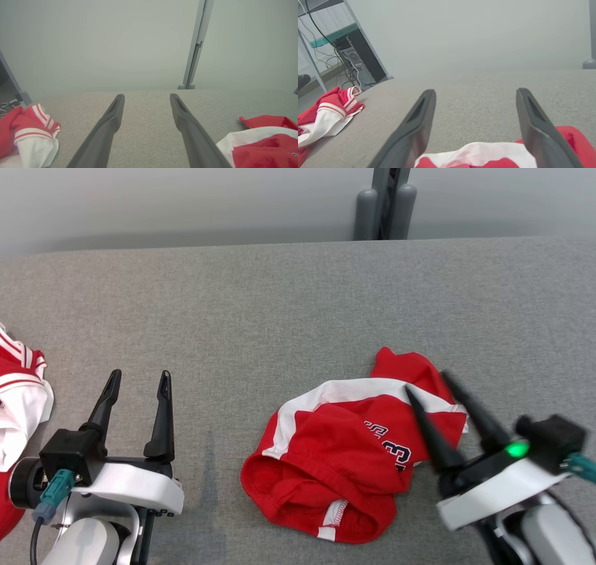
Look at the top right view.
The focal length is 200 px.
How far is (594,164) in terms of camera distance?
137 mm

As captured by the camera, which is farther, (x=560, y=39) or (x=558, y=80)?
(x=560, y=39)

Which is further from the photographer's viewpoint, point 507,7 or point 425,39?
point 425,39

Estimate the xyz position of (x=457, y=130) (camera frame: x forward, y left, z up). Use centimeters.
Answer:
(30.7, -1.6, -7.0)

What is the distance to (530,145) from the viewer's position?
8.2 centimetres

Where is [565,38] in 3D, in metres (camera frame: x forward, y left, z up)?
(0.567, -0.364, 0.139)

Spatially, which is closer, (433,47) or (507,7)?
(507,7)

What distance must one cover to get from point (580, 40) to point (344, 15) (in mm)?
2448

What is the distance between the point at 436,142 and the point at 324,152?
0.247m

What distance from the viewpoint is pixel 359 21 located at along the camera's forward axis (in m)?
1.024

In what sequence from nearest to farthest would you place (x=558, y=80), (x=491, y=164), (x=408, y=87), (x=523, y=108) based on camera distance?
(x=523, y=108), (x=491, y=164), (x=558, y=80), (x=408, y=87)

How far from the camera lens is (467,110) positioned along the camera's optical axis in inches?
13.56

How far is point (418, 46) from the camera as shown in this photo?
914 millimetres

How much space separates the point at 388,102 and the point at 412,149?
446 millimetres

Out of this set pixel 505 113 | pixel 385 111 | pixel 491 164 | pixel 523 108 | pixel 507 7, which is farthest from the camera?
pixel 507 7

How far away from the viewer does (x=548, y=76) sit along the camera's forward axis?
1.164 ft

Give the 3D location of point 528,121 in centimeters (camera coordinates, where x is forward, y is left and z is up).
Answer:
(8.2, -3.4, -1.6)

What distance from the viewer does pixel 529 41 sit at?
2.073 ft

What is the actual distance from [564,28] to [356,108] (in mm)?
614

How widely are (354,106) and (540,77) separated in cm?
42.7

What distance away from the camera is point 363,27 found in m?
1.036

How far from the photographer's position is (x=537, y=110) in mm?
86

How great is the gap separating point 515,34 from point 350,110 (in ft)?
1.736
